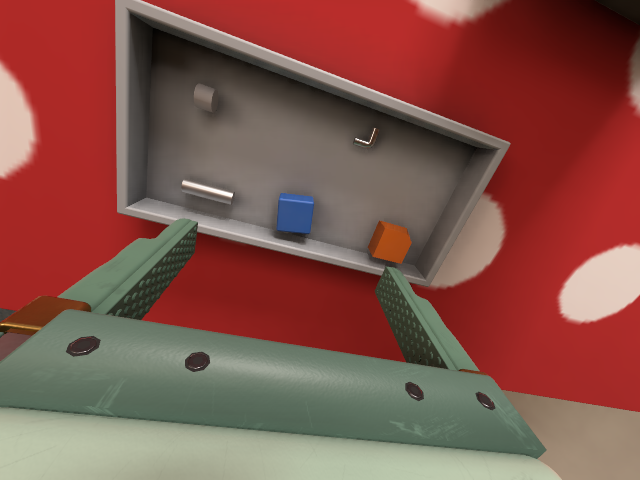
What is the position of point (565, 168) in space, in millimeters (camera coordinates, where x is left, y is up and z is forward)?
(-236, 69, 245)

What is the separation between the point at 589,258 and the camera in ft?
0.96

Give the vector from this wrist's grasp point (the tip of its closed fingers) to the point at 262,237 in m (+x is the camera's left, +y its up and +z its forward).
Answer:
(0.035, 0.014, 0.069)

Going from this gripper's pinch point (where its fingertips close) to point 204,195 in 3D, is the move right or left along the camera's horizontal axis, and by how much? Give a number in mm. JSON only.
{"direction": "left", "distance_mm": 81}

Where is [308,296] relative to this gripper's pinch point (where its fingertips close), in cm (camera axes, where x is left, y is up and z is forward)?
(-0.2, -5.2, 13.6)

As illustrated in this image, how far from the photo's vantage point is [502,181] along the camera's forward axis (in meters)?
0.25

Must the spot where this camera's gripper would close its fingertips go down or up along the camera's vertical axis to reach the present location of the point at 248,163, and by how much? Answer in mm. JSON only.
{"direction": "up", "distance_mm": 76}

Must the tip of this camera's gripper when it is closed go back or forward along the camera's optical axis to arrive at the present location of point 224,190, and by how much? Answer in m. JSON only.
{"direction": "forward", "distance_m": 0.064}

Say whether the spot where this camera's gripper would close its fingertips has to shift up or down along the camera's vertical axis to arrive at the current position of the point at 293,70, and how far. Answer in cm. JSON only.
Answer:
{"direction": "up", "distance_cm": 12.3}

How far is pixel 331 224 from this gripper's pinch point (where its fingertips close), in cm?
10.0

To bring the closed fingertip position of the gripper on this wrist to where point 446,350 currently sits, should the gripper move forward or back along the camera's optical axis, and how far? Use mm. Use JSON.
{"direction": "back", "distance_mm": 52}

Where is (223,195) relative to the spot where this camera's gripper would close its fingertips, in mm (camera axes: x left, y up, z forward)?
(66, 49, 62)

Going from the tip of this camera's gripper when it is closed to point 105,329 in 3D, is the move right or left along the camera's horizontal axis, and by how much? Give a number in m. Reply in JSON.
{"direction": "left", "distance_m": 0.029}

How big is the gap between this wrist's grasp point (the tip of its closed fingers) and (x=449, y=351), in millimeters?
90

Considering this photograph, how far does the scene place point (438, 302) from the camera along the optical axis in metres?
0.30

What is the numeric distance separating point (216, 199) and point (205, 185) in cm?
1.4

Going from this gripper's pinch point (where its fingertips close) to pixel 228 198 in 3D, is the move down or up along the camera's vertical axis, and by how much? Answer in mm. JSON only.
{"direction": "up", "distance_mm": 47}

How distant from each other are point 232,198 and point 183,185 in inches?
1.53

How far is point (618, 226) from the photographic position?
0.28 m
